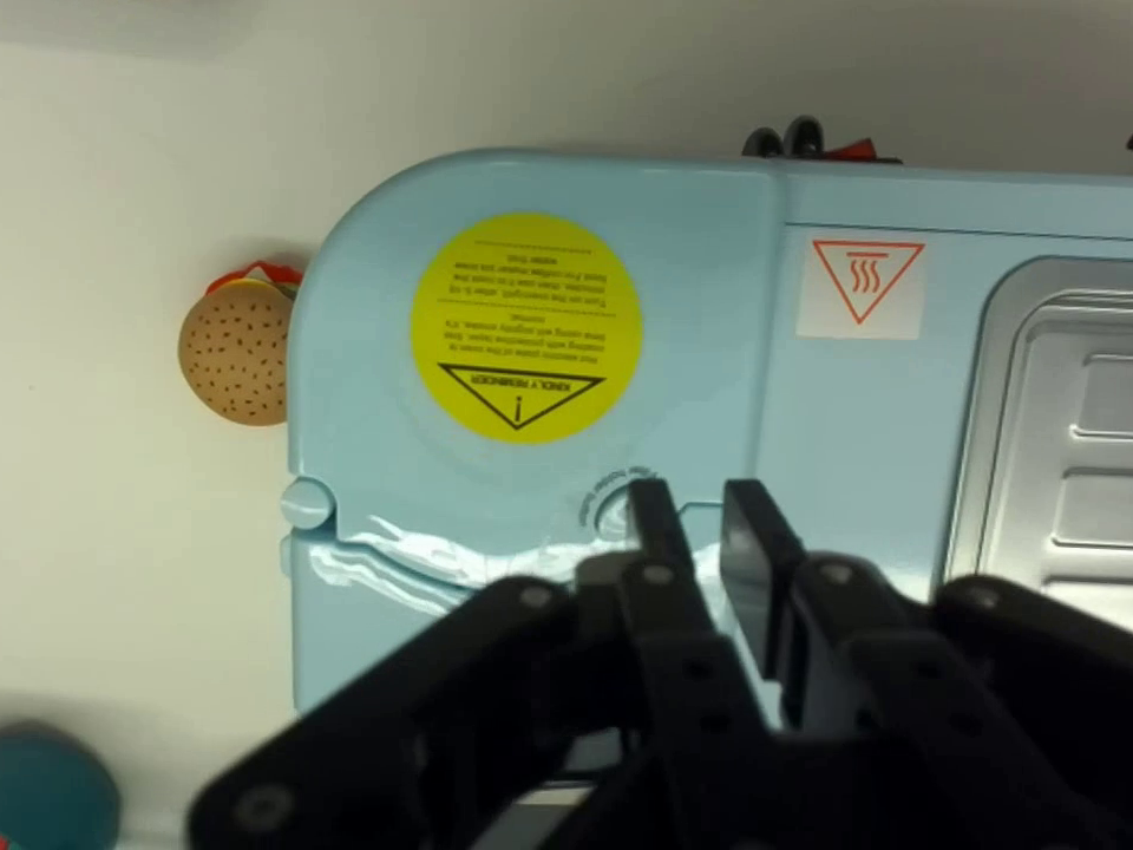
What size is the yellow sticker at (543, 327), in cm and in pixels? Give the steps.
Physical size ≈ 6.4 cm
Opposite edges: (411, 327), (641, 327)
Size in pixels = 641 - 411 = 230 px
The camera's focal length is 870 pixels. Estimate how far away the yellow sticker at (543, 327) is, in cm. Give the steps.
Depth = focal length · physical size / size in pixels = 870 · 6.4 / 230 = 24.2 cm
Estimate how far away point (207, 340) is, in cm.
39.7
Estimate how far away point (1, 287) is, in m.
0.45
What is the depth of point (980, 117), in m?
0.42
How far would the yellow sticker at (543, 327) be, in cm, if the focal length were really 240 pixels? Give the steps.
Depth = focal length · physical size / size in pixels = 240 · 6.4 / 230 = 6.7 cm
